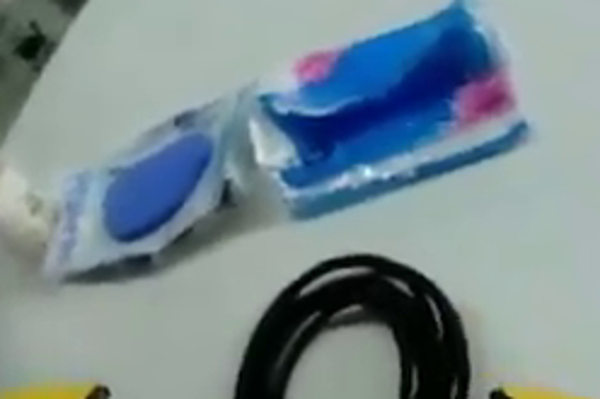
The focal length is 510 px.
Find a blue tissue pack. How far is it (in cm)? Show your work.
Location: (397, 107)
Edge pixels: (256, 161), (509, 63)
Span in pixels = √((509 − 256)² + (161 − 63)²) = 271 px
Actual span ≈ 13.8 cm
Distance = focal length × actual span ÷ span in pixels = 510 × 13.8 ÷ 271 = 26.0 cm
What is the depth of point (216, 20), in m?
0.491
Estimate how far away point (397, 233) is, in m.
0.221
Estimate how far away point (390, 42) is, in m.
0.291
